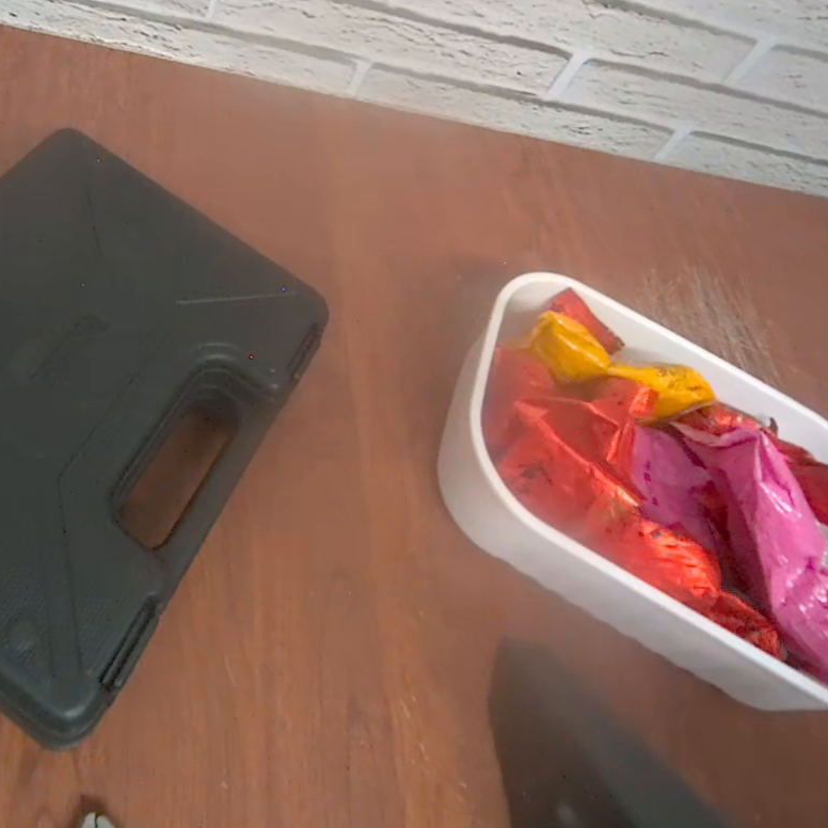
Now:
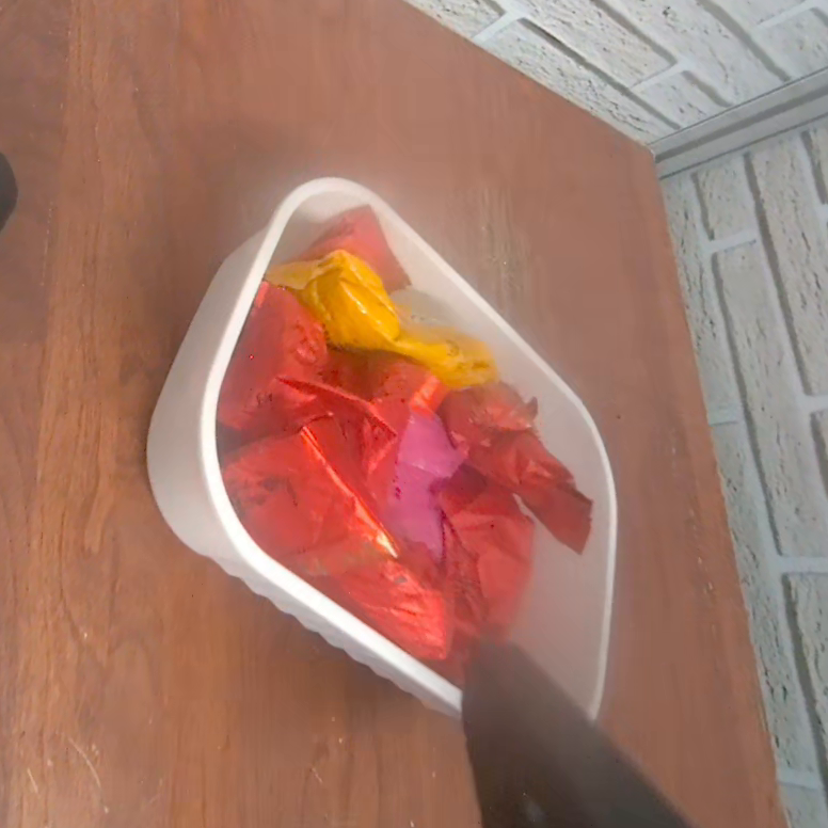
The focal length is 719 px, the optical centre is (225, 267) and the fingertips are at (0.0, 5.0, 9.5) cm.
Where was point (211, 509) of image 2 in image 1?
[494, 496]
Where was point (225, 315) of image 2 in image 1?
[474, 375]
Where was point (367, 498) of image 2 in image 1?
[607, 469]
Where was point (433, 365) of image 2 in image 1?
[646, 382]
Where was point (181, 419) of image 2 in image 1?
[459, 447]
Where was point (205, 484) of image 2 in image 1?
[485, 479]
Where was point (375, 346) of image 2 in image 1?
[592, 374]
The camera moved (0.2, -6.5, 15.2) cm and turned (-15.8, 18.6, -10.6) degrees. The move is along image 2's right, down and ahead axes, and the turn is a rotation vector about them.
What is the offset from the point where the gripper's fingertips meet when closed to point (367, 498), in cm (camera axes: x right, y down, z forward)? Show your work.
Same point in image 1: (607, 469)
Lens distortion: small
Without the rotation = (607, 469) rotated by (15.8, -18.6, 10.6) degrees = (315, 293)
Shift in y = 293 - 498 = -205 px
Pixels from centre = 293 - 267 = 26 px
Depth = (focal length × move down - pixels from centre × move ahead) / shift = (719 × (-6.5) - 26 × 15.2) / (-205) = (-4673.5 - 395.2) / (-205) = -5068.7 / (-205) = 24.7 cm
Right of the camera ≈ 4.9 cm
Down from the camera ≈ 7.4 cm
Offset = (right, down, depth) - fingertips = (4.9, 7.4, 24.7) - (0.0, 5.0, 9.5) = (4.9, 2.4, 15.2) cm
Is that point where the fingertips would close? no
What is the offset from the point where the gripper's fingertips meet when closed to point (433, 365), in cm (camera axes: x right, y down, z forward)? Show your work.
Same point in image 1: (646, 382)
Lens distortion: small
Without the rotation = (646, 382) rotated by (15.8, -18.6, 10.6) degrees = (364, 226)
Shift in y = 226 - 365 = -139 px
Pixels from centre = 226 - 267 = -41 px
Depth = (focal length × move down - pixels from centre × move ahead) / shift = (719 × (-6.5) - (-41) × 15.2) / (-139) = (-4673.5 - (-623.2)) / (-139) = -4050.3 / (-139) = 29.1 cm
Right of the camera ≈ 8.5 cm
Down from the camera ≈ 3.7 cm
Offset = (right, down, depth) - fingertips = (8.5, 3.7, 29.1) - (0.0, 5.0, 9.5) = (8.5, -1.3, 19.6) cm
Is that point where the fingertips would close? no
